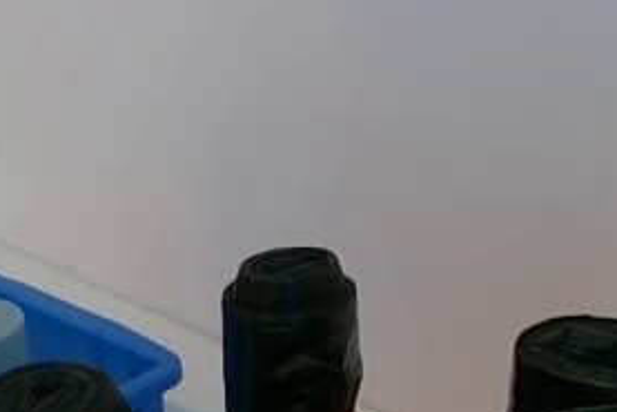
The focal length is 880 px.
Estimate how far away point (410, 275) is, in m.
0.44
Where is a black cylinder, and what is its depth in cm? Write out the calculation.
Position in the image: (292, 306)
Endpoints: (223, 372), (359, 363)
Span in the image = sqrt((359 - 223)**2 + (372 - 363)**2) = 136 px
Physical span ~ 4.1 cm
Depth = focal length * physical span / span in the image = 880 * 4.1 / 136 = 26.5 cm
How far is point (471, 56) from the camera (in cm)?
37.5
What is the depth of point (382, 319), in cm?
46.0
